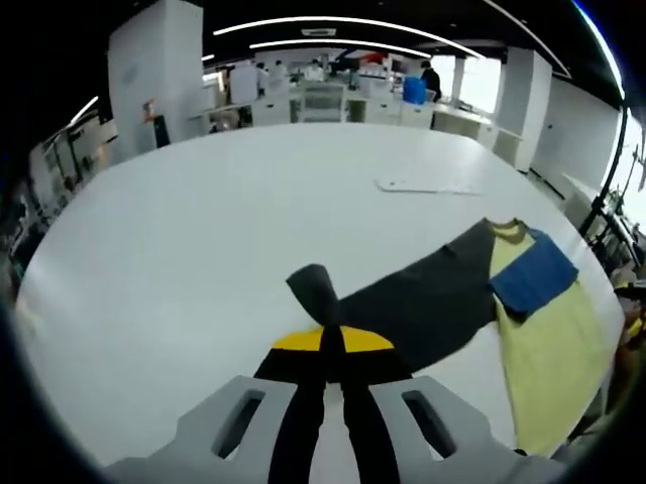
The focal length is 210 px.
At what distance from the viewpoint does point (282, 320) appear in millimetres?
214

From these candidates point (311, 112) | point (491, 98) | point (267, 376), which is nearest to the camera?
point (267, 376)

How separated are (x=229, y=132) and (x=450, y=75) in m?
6.364

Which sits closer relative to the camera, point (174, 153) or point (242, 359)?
point (242, 359)

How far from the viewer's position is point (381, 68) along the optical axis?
15.103 feet

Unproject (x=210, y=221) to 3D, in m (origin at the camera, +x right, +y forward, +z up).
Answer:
(-0.212, 0.333, 0.028)

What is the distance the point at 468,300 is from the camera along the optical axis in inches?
8.80

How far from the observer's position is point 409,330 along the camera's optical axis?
203 mm

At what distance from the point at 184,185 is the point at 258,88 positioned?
197.7 centimetres

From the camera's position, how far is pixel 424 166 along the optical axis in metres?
0.515

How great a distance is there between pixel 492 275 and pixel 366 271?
0.194m

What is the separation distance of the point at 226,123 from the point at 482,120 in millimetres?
3534

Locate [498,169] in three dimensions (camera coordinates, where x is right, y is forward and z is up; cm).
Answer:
(62.0, 59.2, 25.1)

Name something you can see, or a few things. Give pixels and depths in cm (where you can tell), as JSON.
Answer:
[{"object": "thin flat white sheet", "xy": [429, 187], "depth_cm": 43.3}, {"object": "white table", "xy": [202, 232], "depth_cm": 31.2}, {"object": "dark grey sleeve", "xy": [424, 303], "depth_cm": 22.7}, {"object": "blue sleeve", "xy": [533, 280]}]

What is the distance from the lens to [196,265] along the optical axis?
0.261 m

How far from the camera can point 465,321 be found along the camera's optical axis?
20.5 cm

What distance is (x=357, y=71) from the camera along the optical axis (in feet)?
14.964

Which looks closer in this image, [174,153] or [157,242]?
[157,242]
